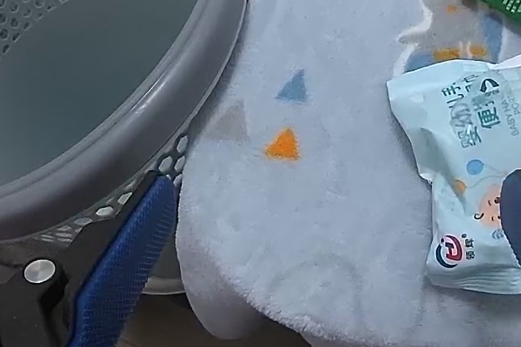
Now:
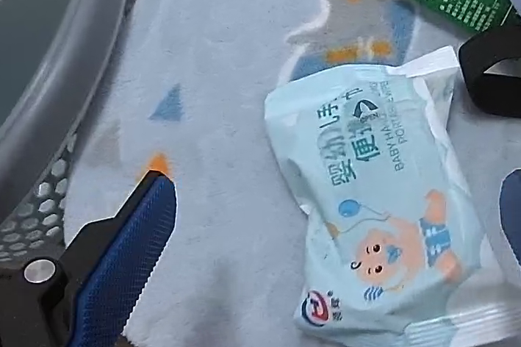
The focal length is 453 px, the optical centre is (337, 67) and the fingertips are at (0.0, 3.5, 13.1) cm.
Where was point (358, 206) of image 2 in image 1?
[482, 165]
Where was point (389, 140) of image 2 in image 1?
[506, 111]
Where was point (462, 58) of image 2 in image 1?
out of view
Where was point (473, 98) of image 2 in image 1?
out of view
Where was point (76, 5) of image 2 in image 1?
out of view
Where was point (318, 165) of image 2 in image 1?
[448, 132]
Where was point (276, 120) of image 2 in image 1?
[403, 99]
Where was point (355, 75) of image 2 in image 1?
[463, 67]
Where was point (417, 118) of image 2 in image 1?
out of view
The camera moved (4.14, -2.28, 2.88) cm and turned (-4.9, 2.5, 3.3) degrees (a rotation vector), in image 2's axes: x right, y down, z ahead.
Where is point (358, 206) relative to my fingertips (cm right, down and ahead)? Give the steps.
In image 1: (482, 165)
Lens distortion: too large to triangulate
Estimated depth ≈ 13.3 cm
Right of the camera = (x - centre x) * depth / focal length = (358 - 337) * 13.3 / 453 = 0.6 cm
Down from the camera = (y - centre y) * depth / focal length = (206 - 67) * 13.3 / 453 = 4.1 cm
Offset = (right, down, depth) - fingertips = (0.6, 4.1, 13.3) - (0.0, 3.5, 13.1) = (0.6, 0.6, 0.2) cm
Between the fingers? yes
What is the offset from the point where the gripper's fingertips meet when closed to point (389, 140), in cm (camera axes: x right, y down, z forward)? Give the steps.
In image 1: (506, 111)
Lens distortion: too large to triangulate
Estimated depth ≈ 13.6 cm
Right of the camera = (x - centre x) * depth / focal length = (389 - 337) * 13.6 / 453 = 1.6 cm
Down from the camera = (y - centre y) * depth / focal length = (140 - 67) * 13.6 / 453 = 2.2 cm
Offset = (right, down, depth) - fingertips = (1.6, 2.2, 13.6) - (0.0, 3.5, 13.1) = (1.6, -1.3, 0.5) cm
Between the fingers? maybe
